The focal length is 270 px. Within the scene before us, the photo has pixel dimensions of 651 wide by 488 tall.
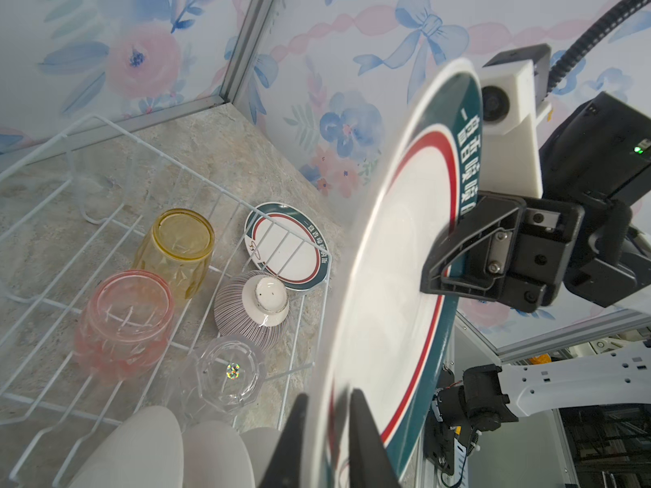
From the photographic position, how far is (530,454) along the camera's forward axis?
0.661m

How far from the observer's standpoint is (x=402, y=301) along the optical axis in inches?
5.58

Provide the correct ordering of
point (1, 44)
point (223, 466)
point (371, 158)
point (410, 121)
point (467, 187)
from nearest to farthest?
1. point (410, 121)
2. point (467, 187)
3. point (223, 466)
4. point (1, 44)
5. point (371, 158)

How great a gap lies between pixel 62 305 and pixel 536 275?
1.417 feet

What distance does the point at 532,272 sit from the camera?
18.2 centimetres

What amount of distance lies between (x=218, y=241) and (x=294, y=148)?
366 mm

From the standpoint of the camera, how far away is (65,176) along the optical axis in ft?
1.194

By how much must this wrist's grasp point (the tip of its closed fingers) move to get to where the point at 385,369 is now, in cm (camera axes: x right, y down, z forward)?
(3.0, 0.4, 3.9)

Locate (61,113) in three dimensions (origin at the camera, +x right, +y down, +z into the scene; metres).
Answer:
(-0.368, -0.170, 0.384)

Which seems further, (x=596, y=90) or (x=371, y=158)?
(x=371, y=158)

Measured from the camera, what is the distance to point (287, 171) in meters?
0.650

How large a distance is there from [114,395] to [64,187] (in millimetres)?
241

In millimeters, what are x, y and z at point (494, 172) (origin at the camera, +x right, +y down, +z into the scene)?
(114, -45, 186)

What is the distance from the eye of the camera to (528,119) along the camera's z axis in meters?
0.158

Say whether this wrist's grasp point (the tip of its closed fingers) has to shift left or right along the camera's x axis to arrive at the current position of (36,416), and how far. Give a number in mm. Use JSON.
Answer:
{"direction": "left", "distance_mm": 265}

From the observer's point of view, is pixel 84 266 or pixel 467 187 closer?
pixel 467 187

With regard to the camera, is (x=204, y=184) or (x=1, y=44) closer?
(x=1, y=44)

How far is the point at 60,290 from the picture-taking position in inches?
11.89

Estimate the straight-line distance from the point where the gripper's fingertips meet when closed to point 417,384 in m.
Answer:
0.108

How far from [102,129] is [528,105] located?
0.545 meters

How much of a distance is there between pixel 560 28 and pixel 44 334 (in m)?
0.787

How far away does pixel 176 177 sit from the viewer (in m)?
0.464

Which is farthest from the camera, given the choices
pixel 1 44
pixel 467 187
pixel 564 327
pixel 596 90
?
pixel 564 327

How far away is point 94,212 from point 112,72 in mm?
203

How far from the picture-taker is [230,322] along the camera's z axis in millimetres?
344

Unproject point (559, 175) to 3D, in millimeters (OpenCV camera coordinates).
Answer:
(179, -49, 211)

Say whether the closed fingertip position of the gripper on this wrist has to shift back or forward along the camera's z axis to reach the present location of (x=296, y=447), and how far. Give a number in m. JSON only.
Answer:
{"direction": "back", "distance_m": 0.024}
